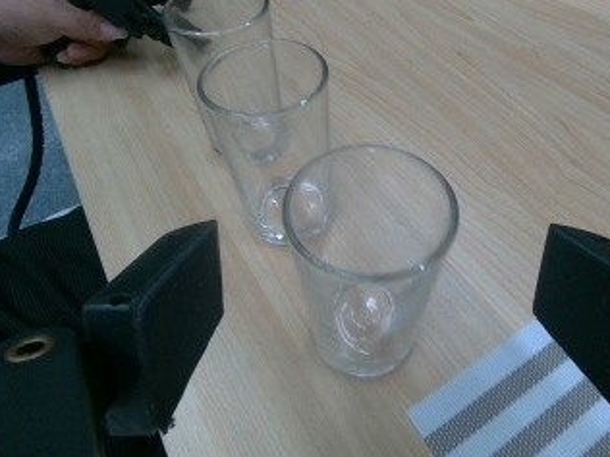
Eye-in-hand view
[request] From the camera's point of view, is pixel x=342, y=81 or pixel x=315, y=405 farther away?
[reply] That would be pixel x=342, y=81.
[request] If you measured from the camera, would pixel x=448, y=241 or pixel x=188, y=313 be closer?
[reply] Pixel x=188, y=313 is nearer.
[request] Measured from the camera, is pixel x=591, y=432 farther than pixel x=578, y=247?
[reply] Yes.
